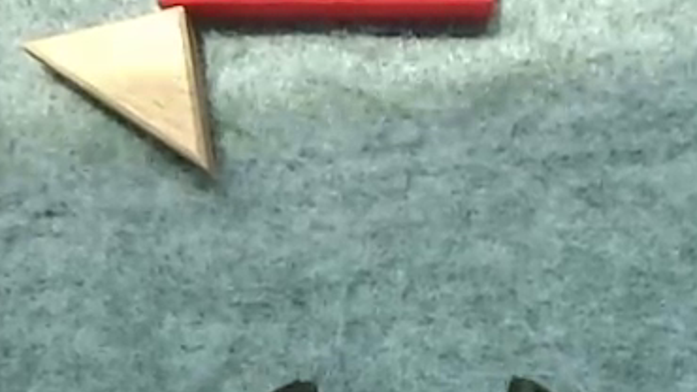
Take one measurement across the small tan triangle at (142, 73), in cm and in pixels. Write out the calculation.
Actual span ≈ 2.4 cm
Opposite edges: (118, 111), (182, 11)
Span in the image = √((182 - 118)² + (111 - 11)²) = 119 px
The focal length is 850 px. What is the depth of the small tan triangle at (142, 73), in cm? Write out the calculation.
Distance from the camera = focal length × actual span / span in the image = 850 × 2.4 / 119 = 17.1 cm
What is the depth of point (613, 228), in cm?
16.8
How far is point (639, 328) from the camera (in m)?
0.164
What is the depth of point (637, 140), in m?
0.170
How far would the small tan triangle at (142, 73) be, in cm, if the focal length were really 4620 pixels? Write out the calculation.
Distance from the camera = focal length × actual span / span in the image = 4620 × 2.4 / 119 = 93.2 cm
